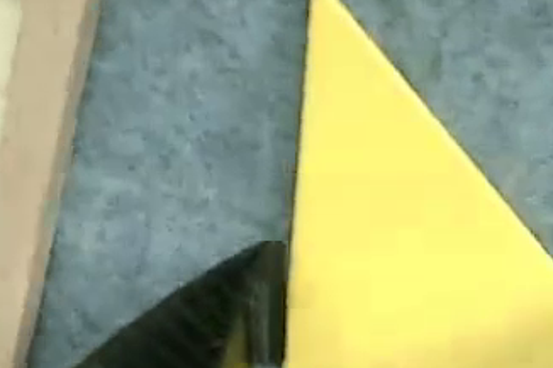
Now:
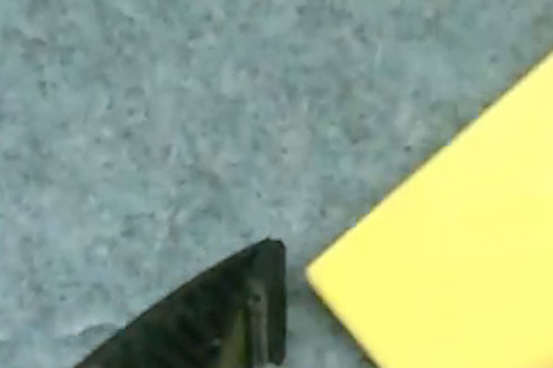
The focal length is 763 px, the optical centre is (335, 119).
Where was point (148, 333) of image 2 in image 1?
on the gripper
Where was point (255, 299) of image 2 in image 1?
on the gripper
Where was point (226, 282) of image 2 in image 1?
on the gripper
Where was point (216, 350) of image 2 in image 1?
on the gripper
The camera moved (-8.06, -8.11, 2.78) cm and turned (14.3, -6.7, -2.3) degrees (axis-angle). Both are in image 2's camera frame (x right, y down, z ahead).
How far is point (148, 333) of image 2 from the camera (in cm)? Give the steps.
Same point in image 1: it moves with the camera, so can't triangulate
Estimated depth ≈ 9.8 cm
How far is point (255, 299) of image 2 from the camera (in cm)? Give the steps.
Same point in image 1: it moves with the camera, so can't triangulate
Estimated depth ≈ 10.8 cm
